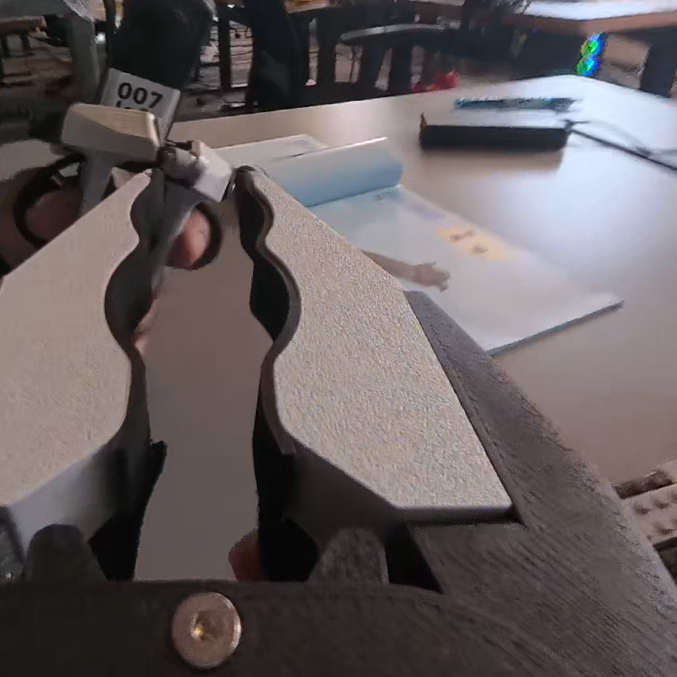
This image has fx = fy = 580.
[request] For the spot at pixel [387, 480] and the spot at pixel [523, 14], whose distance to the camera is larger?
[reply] The spot at pixel [523, 14]
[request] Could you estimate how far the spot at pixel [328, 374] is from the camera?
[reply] 85mm
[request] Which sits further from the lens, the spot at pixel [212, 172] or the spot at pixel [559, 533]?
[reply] The spot at pixel [212, 172]
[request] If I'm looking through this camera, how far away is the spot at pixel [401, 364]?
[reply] 89mm
